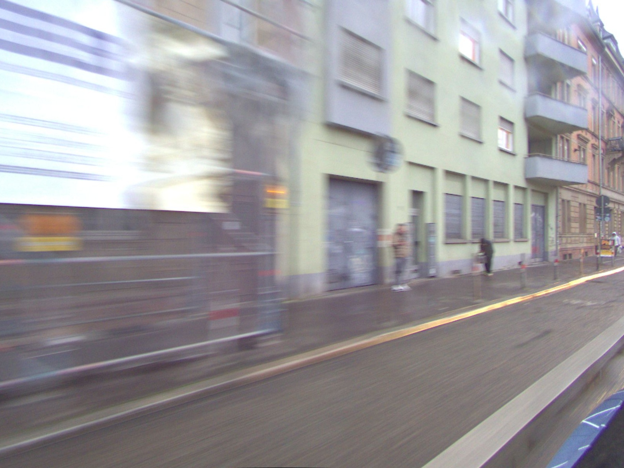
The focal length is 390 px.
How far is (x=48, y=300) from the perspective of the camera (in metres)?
5.22

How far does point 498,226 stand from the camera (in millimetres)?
16728

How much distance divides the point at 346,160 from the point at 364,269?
294 cm

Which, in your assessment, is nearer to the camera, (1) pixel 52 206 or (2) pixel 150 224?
(1) pixel 52 206

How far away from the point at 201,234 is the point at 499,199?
14.0 meters

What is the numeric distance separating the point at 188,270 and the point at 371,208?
588cm

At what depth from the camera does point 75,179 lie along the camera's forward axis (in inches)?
136

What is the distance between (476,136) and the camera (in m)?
14.8

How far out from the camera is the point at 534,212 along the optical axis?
19.4 m

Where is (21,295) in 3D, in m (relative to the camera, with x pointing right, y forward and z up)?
(-3.82, 4.84, -0.78)

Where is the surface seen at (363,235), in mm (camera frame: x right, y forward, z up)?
(1380, 10670, -34)

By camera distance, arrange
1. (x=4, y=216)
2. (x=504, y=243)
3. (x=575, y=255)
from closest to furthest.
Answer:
(x=4, y=216), (x=504, y=243), (x=575, y=255)

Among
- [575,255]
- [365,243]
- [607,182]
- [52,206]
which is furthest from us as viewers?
[607,182]

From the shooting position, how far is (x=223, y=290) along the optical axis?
7.61m

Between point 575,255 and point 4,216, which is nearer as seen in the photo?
point 4,216

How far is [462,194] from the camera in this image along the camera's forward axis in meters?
14.6

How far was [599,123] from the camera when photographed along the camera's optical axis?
95.1 ft

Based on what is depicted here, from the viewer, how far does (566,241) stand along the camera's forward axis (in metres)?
23.0

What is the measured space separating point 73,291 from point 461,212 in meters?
13.0

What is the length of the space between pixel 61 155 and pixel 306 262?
600cm

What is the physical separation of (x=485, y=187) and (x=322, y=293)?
9.99 metres

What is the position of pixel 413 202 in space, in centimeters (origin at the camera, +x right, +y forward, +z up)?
(324, 1265, 97)

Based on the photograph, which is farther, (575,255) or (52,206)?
(575,255)
